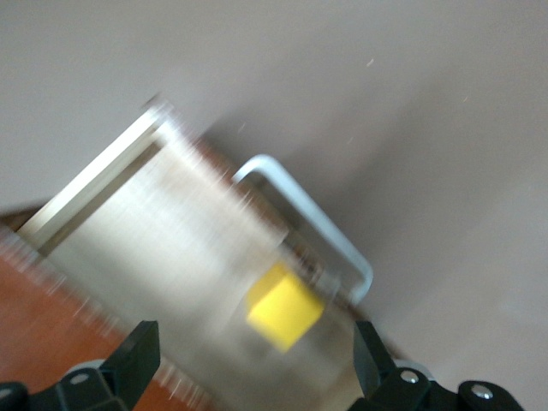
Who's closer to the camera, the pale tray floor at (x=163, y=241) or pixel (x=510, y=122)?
The pale tray floor at (x=163, y=241)
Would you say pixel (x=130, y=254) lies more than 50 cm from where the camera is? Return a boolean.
False
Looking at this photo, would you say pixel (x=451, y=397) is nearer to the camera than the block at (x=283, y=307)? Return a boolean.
True
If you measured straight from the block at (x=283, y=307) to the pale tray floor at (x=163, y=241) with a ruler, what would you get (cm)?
Around 12.5 cm
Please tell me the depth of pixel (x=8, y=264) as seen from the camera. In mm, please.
Around 212 mm
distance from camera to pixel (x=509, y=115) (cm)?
Around 47.1 cm
